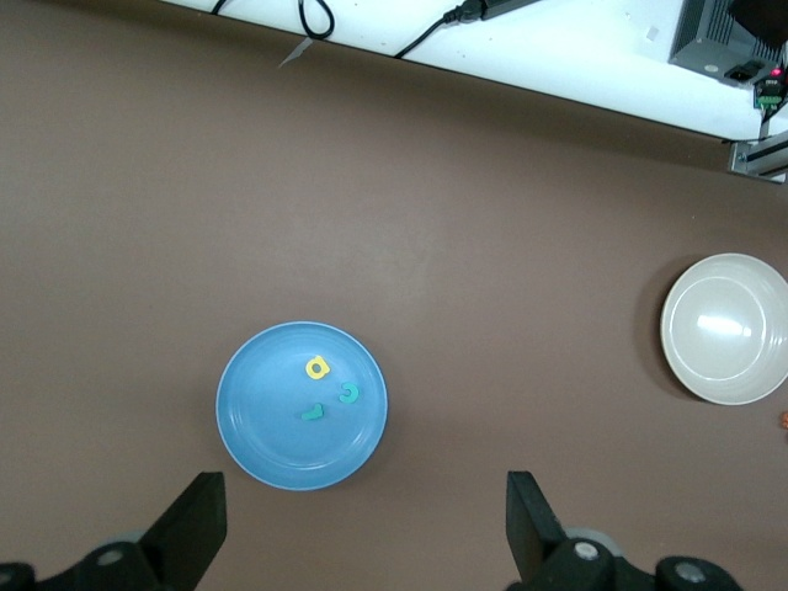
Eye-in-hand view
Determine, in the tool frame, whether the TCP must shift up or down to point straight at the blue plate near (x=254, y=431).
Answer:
In the gripper frame, pointing straight at the blue plate near (x=254, y=431) requires the gripper to move down.
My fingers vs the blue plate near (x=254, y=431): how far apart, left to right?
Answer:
The off-center distance of the blue plate near (x=254, y=431) from the gripper centerline is 162 millimetres to the left.
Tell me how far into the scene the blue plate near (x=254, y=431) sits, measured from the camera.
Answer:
The range from the camera to the blue plate near (x=254, y=431) is 568 millimetres.
